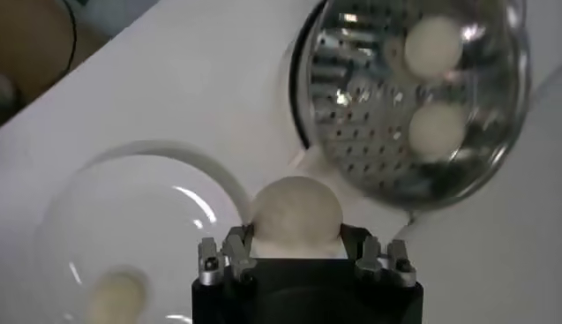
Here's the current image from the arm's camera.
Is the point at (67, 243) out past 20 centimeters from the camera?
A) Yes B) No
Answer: A
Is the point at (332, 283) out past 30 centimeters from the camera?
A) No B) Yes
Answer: A
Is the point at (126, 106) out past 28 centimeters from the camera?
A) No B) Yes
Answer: B
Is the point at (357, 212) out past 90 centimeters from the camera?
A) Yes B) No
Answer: B
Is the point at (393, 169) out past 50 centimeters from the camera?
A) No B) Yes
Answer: A
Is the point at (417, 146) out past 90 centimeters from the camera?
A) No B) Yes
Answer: A
